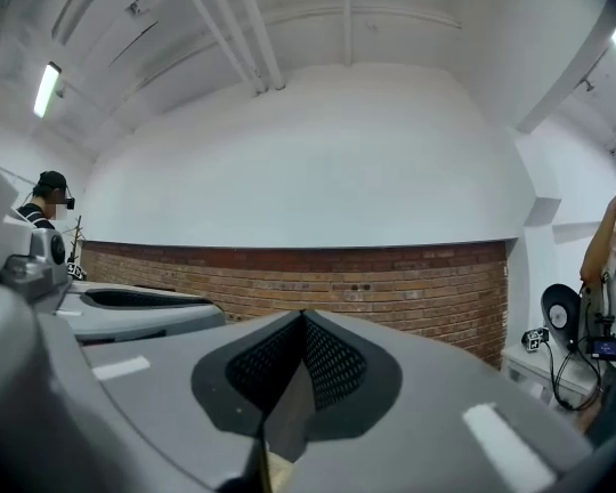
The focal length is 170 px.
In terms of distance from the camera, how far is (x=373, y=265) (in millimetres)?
1007

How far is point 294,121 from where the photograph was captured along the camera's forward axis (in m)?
1.061

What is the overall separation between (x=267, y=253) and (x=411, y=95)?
166.0cm

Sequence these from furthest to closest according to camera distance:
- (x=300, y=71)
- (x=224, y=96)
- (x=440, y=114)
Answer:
(x=224, y=96) > (x=300, y=71) > (x=440, y=114)

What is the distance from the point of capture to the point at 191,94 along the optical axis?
1258 millimetres

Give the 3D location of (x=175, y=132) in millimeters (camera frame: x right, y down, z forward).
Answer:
(-1415, -1168, 1293)

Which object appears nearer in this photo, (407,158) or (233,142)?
(407,158)

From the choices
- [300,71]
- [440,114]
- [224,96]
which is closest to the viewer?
[440,114]

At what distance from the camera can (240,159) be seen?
1.093 meters

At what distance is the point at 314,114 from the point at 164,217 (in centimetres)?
145.4

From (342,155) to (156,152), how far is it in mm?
1939

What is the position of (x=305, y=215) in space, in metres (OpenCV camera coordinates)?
(-0.016, -0.180, 0.973)

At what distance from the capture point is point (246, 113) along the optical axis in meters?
1.148

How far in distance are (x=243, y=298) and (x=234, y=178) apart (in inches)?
32.73

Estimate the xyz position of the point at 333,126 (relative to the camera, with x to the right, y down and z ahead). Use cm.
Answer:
(18.5, -82.2, 100.9)

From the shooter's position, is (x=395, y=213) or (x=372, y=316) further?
(x=372, y=316)

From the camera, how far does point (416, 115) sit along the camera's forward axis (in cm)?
92.3

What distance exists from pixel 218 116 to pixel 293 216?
1265mm

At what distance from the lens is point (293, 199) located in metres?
0.994

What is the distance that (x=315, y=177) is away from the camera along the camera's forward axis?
38.88 inches

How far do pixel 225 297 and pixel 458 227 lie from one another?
155.9 cm

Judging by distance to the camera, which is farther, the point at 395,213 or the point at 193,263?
the point at 193,263

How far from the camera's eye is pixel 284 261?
1097 mm
